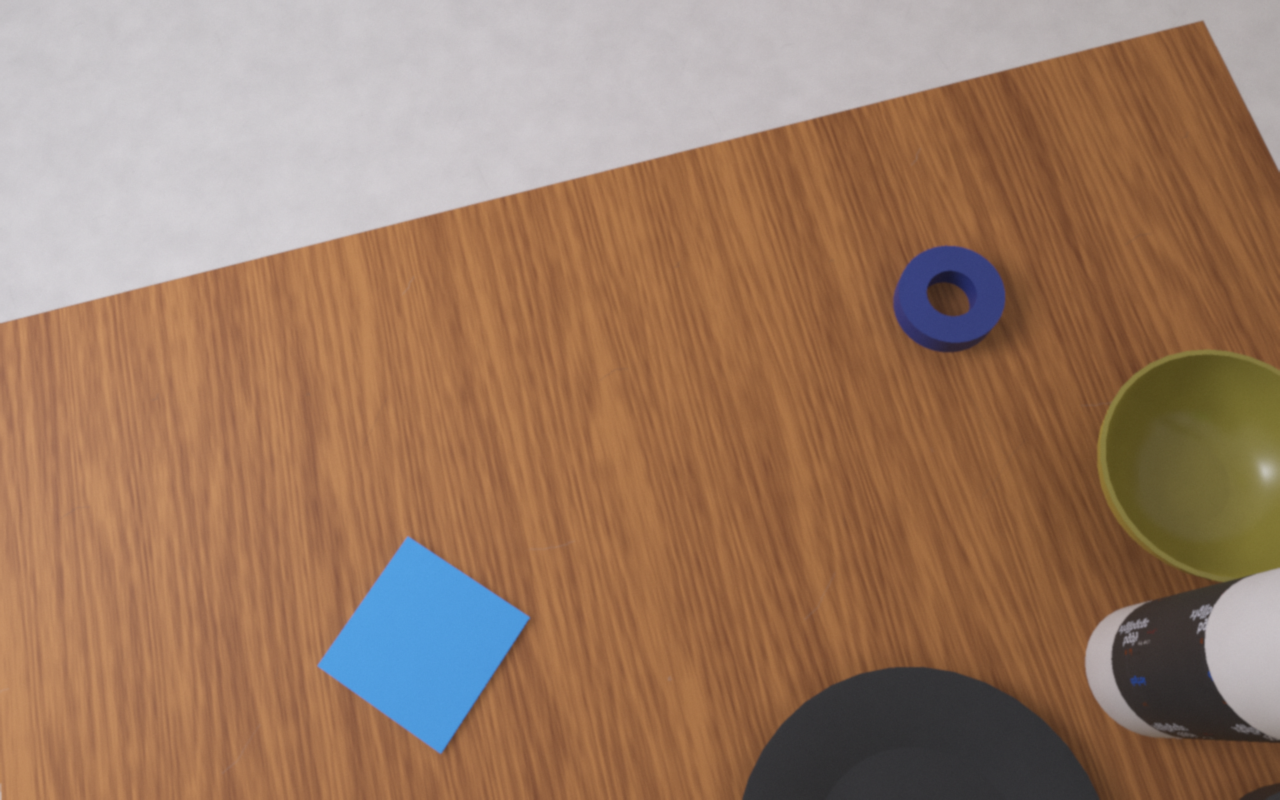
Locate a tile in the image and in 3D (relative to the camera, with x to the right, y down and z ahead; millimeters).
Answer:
[424,644], at (-133, 150, 630)

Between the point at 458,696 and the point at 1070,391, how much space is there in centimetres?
43.0

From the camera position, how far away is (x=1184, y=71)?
0.723 metres

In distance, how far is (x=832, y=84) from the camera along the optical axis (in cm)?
160.6

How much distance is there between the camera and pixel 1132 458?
2.096ft

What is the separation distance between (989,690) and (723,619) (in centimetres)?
15.9

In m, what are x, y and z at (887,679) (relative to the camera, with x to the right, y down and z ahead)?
(0.144, 0.163, 0.598)

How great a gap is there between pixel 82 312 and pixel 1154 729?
28.63 inches

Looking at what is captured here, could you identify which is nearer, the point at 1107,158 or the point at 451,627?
the point at 451,627

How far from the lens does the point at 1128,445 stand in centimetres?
63.9

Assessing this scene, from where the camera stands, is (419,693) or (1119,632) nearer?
(1119,632)

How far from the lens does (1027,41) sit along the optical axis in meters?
1.611

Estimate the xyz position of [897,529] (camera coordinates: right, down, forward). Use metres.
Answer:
(0.160, 0.081, 0.639)

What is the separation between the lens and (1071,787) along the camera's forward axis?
577mm

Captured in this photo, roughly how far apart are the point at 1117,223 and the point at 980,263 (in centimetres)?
10.7

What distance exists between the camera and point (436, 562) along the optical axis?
2.116 feet

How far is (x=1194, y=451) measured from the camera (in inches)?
25.17
